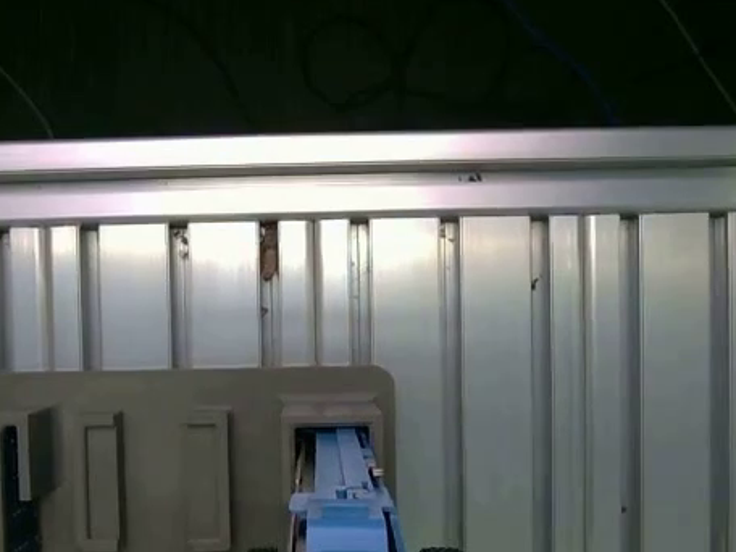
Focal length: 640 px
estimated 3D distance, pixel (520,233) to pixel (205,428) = 6.4 inches
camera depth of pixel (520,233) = 11.6 inches
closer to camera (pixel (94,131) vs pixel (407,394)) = Pixel (407,394)
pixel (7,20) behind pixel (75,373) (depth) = 33.2 inches
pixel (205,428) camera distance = 10.3 inches
